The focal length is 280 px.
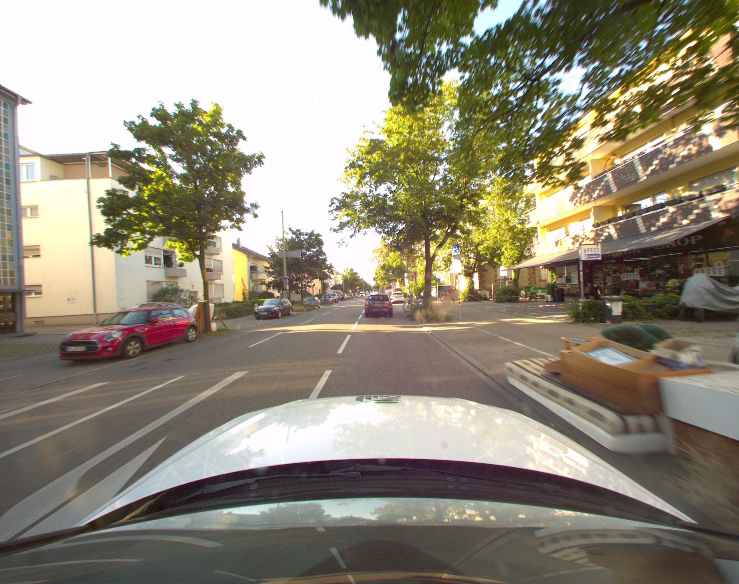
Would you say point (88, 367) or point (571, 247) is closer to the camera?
point (88, 367)

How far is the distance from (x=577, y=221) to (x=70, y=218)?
3580 cm

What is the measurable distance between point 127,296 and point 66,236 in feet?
18.4

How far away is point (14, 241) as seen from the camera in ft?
45.5

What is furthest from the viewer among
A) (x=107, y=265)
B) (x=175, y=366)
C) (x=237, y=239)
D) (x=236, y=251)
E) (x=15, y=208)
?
(x=237, y=239)

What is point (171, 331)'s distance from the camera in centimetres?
955

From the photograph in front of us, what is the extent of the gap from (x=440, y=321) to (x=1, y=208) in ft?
72.2

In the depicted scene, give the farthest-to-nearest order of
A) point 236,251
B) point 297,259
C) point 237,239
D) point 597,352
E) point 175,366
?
point 237,239 → point 236,251 → point 297,259 → point 175,366 → point 597,352

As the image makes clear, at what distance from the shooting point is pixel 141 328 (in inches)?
332

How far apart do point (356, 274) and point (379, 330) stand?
227 feet

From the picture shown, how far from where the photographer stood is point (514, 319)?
12098mm

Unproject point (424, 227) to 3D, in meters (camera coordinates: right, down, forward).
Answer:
(2.32, -2.93, 12.98)

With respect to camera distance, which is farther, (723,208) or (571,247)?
(571,247)

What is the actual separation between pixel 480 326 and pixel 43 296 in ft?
96.3

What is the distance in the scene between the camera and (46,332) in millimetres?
15056

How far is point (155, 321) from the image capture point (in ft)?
29.0

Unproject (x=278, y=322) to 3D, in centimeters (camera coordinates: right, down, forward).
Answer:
(-602, 197, 1740)

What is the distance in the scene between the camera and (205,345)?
9.65 m

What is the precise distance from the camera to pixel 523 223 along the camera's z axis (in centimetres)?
2500

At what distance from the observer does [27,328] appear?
46.2 feet

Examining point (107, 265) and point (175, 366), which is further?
point (107, 265)

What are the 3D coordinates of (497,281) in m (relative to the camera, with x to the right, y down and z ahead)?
(15.34, -1.15, 34.47)

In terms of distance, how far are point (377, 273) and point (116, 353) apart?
54437 mm
